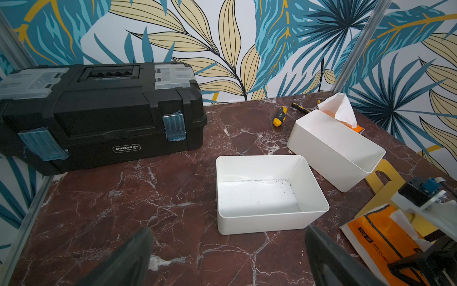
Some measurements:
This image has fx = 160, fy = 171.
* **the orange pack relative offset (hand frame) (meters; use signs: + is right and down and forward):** 0.285, 0.200, 0.121
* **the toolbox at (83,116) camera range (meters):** 0.317
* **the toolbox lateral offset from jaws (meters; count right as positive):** -0.287
